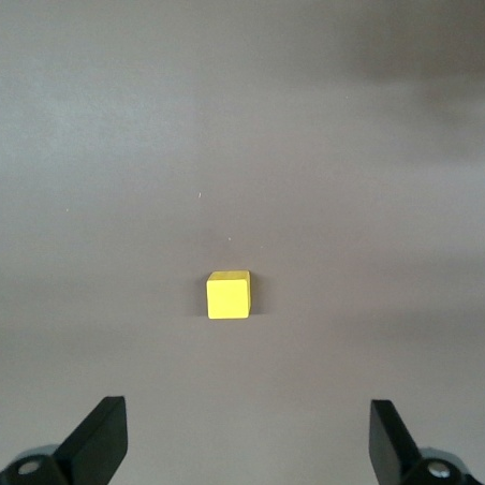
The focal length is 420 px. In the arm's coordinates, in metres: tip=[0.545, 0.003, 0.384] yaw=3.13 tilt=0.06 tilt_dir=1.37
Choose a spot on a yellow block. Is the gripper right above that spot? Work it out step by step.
Yellow block: at (228, 287)
Going straight down, the gripper lands at: (271, 252)
Error right in the image ≈ -0.053 m
Error up in the image ≈ -0.033 m
Image right, in the arm's axes = (cos(yaw), sin(yaw)) = (cos(3.13), sin(3.13)) = (-1.000, 0.012)
Image up, in the arm's axes = (-sin(yaw), cos(yaw)) = (-0.012, -1.000)
Move = error right * image right + error up * image up = -0.053 * (-1.000, 0.012) + (-0.033) * (-0.012, -1.000) = (0.053, 0.032) m
Target = tip + move = (0.545, 0.003) + (0.053, 0.032) = (0.598, 0.035) m
Length of the move = sqrt(0.053^2 + 0.032^2) = 0.062 m
Lined up (within 0.02 m)? 0.062 >= 0.02, so no
